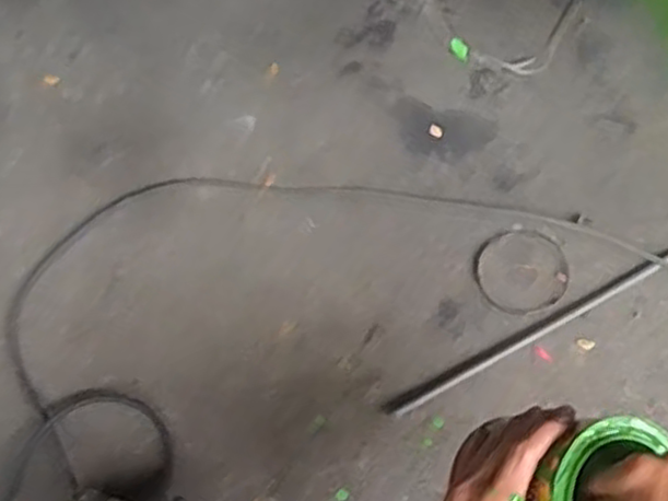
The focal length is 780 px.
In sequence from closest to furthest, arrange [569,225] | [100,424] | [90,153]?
1. [100,424]
2. [569,225]
3. [90,153]

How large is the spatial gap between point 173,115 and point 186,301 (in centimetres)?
25.7

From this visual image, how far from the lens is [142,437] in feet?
2.490

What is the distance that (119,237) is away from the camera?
0.877 m

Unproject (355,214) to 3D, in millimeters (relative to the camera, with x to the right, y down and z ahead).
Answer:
(26, -38, 875)

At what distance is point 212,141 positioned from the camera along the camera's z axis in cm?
93.9

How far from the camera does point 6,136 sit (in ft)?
3.139

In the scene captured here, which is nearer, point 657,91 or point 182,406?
point 182,406

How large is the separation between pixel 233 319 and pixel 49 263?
217 mm

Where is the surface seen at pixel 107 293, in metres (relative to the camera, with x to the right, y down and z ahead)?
(-0.241, 0.048, 0.845)

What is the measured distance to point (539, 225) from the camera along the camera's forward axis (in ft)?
2.797

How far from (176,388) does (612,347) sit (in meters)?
0.446

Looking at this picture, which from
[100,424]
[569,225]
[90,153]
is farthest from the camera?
[90,153]

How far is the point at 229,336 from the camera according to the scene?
31.93 inches

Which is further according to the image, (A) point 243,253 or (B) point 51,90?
(B) point 51,90

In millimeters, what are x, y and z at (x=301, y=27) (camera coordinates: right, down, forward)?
(-40, -282, 1016)

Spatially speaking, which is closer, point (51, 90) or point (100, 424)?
point (100, 424)

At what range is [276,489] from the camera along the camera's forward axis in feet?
2.407

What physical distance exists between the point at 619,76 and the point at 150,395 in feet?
2.221

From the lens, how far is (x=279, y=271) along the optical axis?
84.8 cm

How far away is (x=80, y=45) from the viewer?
1020 mm

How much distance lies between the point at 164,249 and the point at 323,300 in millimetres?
186

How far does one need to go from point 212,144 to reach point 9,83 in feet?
0.907
